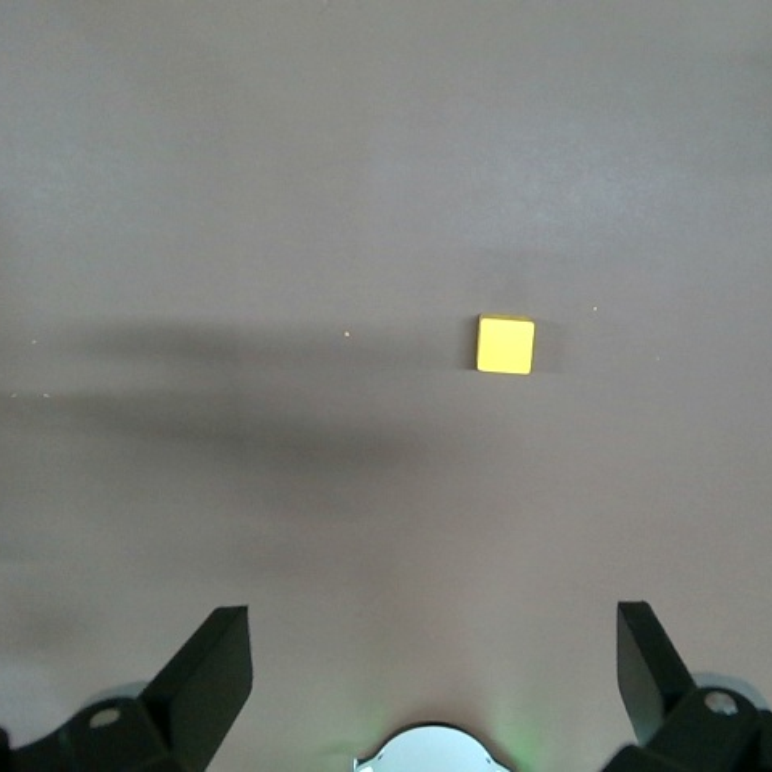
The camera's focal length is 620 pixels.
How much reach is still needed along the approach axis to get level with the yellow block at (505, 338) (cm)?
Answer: 42.4 cm.
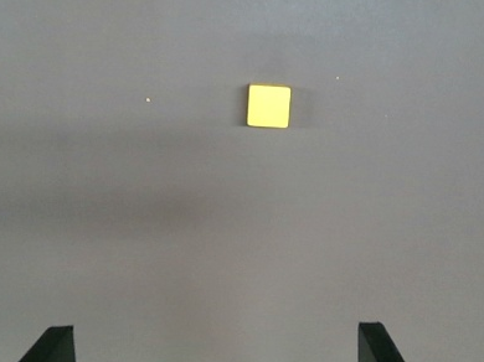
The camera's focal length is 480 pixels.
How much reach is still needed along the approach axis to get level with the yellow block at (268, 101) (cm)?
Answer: 43.3 cm.
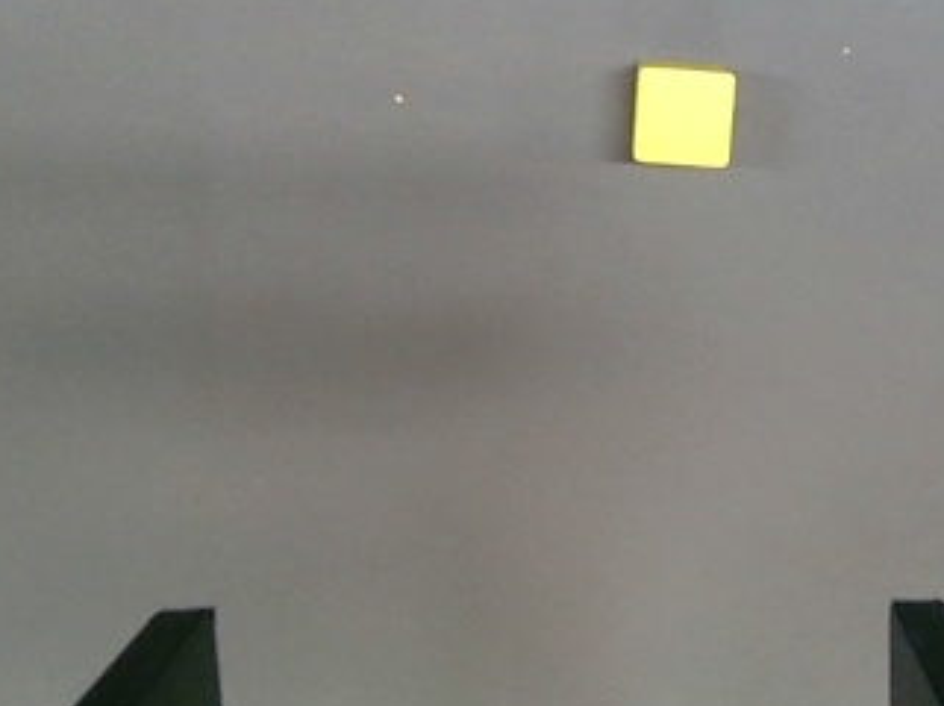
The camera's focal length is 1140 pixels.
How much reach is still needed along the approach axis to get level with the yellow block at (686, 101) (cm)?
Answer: 43.4 cm.
